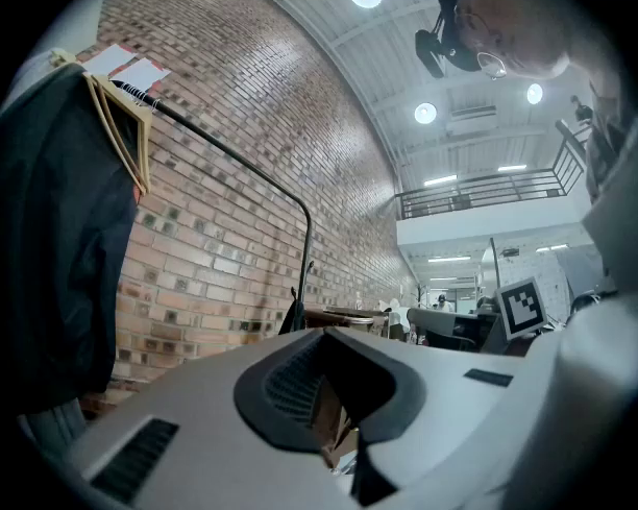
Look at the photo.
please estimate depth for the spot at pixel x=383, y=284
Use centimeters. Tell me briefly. 241 cm, roughly.
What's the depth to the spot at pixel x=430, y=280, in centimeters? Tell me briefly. About 545 cm.
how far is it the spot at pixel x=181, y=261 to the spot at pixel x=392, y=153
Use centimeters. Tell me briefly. 586 cm or so.
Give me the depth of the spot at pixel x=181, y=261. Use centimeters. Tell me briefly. The depth is 49 cm.
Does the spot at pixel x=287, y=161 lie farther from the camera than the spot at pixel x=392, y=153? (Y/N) N
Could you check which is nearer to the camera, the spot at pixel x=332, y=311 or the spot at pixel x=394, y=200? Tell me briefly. Looks like the spot at pixel x=332, y=311.
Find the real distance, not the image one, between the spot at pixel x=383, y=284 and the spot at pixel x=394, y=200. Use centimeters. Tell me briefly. approx 274 cm
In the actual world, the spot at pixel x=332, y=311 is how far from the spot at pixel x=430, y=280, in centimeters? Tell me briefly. That's roughly 617 cm.
